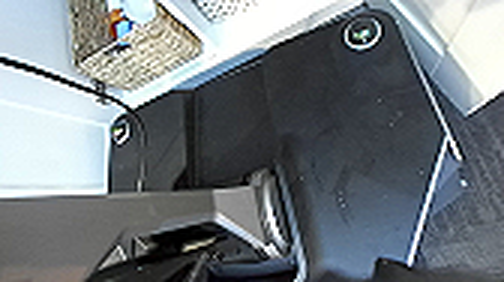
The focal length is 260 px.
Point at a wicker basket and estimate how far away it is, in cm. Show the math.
Position in the image: (124, 64)
Edge pixels: (73, 45), (199, 45)
Apparent size = 199 - 73 = 126 px
True size ≈ 38.0 cm
Distance = focal length · true size / apparent size = 260 · 38.0 / 126 = 78.4 cm
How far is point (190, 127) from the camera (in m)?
0.564
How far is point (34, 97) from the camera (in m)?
0.639
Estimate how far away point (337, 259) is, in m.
0.367
